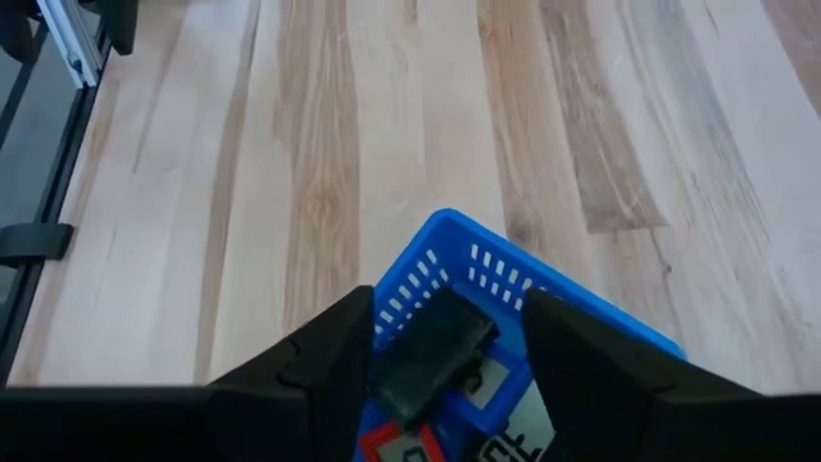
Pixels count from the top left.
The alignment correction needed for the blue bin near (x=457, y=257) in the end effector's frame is 1.2 centimeters right and 2.6 centimeters down.
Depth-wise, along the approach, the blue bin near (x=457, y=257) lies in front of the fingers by 9.0 centimeters.
